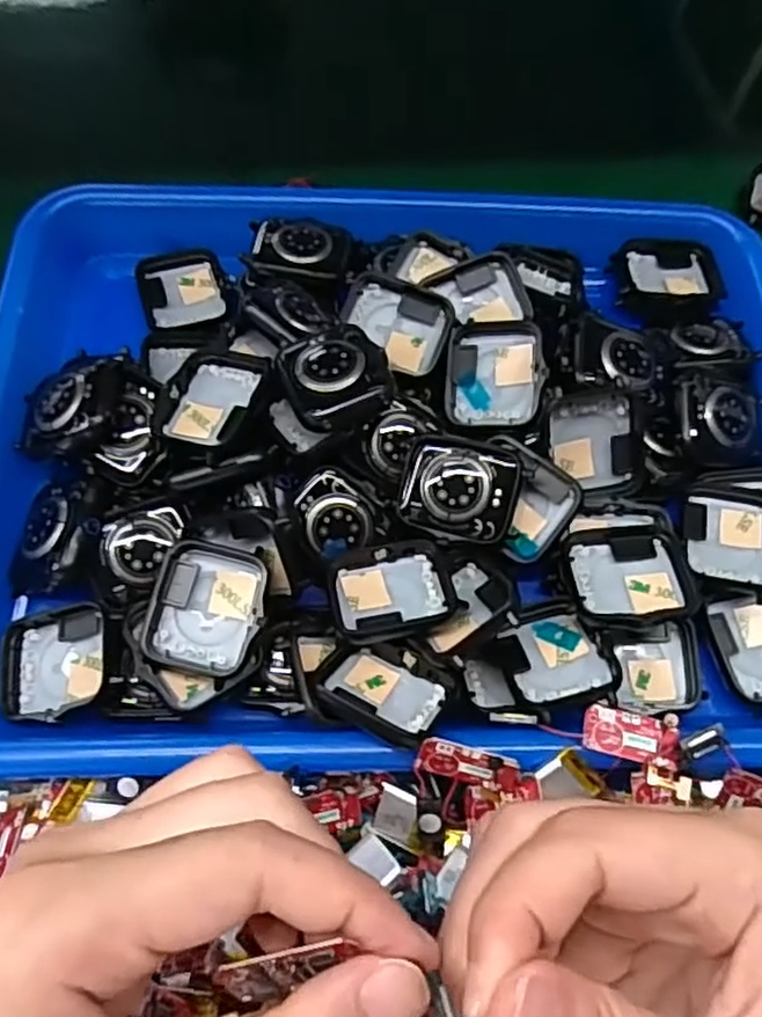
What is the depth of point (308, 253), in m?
0.321
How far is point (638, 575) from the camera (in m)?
0.260
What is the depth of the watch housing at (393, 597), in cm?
26.2
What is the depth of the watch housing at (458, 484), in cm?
27.1
